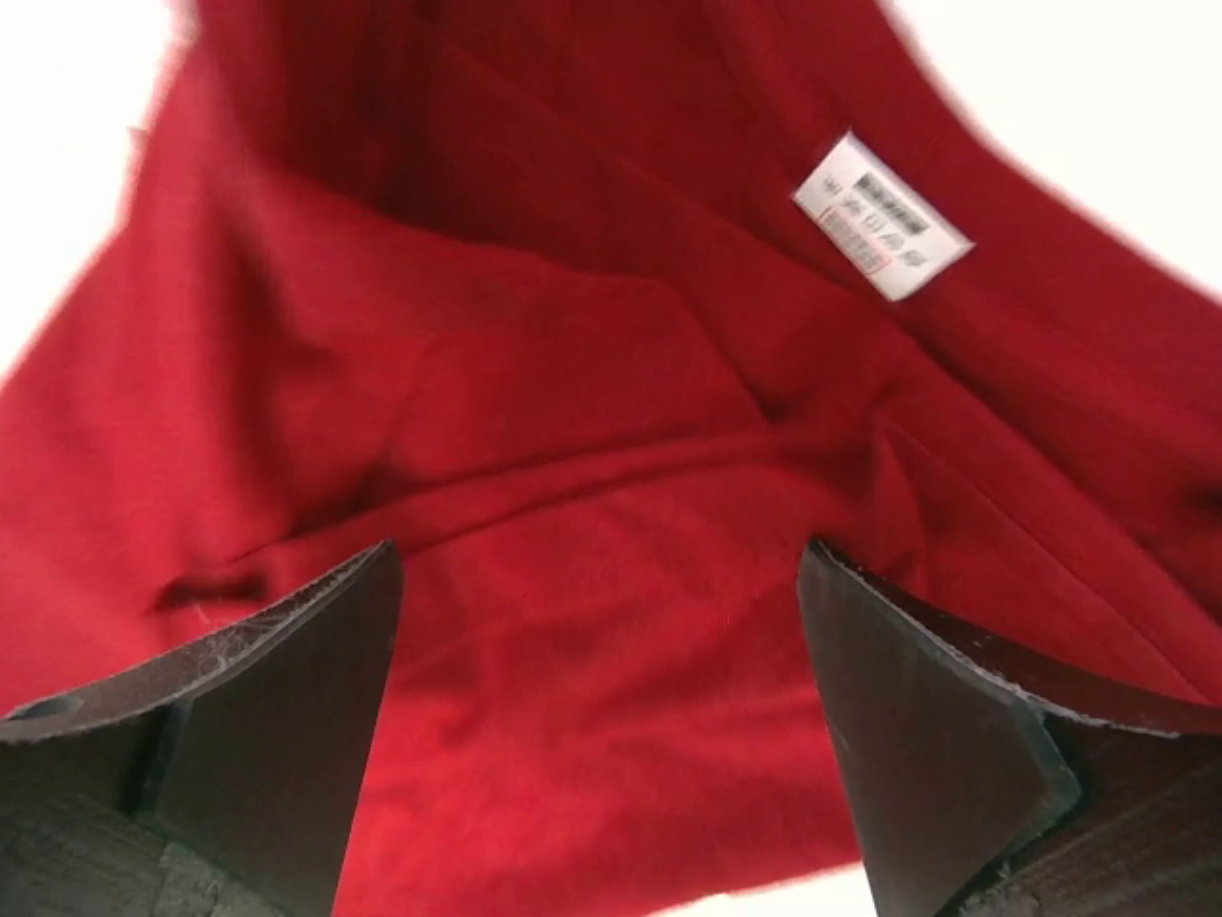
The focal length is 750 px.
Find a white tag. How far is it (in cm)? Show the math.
Position in the image: (898, 239)
Opposite edges: (821, 162), (933, 274)
Size in the image = sqrt((933 - 821)^2 + (274 - 162)^2) = 158 px
Actual size ≈ 2.6 cm
Distance from the camera = focal length * actual size / size in the image = 750 * 2.6 / 158 = 12.3 cm
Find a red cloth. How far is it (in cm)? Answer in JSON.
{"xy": [464, 281], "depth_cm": 14.6}
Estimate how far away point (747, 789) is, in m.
0.18
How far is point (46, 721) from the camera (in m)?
0.07
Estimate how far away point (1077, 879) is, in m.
0.07
